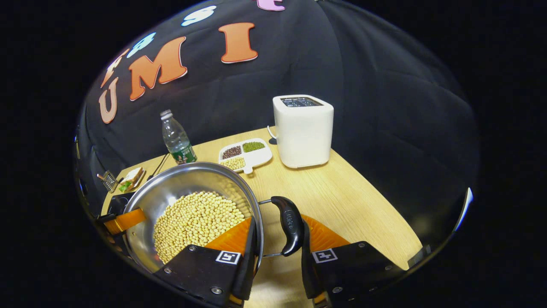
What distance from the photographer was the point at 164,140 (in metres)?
0.250

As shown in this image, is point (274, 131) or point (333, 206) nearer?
point (333, 206)

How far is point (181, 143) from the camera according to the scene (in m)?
0.274

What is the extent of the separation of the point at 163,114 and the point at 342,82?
0.789 meters

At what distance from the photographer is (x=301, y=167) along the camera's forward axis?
324 mm

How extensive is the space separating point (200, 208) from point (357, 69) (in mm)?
837

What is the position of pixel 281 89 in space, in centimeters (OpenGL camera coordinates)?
(3.3, 36.1, -56.5)

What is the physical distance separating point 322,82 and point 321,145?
1.696 ft

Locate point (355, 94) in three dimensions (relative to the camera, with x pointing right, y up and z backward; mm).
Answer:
(406, 355, -525)

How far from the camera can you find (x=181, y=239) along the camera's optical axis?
5.57 inches

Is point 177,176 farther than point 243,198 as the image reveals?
Yes

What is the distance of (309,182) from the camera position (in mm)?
280

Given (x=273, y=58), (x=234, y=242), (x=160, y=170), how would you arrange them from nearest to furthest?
(x=234, y=242) < (x=160, y=170) < (x=273, y=58)

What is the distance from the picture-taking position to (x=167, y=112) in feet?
0.758

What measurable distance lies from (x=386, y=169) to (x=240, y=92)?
0.799 m

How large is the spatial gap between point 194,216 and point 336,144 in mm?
788

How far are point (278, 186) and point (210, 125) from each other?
0.485m

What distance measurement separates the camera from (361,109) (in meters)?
0.531

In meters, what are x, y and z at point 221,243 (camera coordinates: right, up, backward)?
(-0.041, -0.075, -0.080)

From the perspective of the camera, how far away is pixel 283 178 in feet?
0.991

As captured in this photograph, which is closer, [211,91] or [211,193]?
[211,193]

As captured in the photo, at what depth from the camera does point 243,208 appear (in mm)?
185

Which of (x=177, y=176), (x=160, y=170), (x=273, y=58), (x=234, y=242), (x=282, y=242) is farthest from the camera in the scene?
(x=273, y=58)
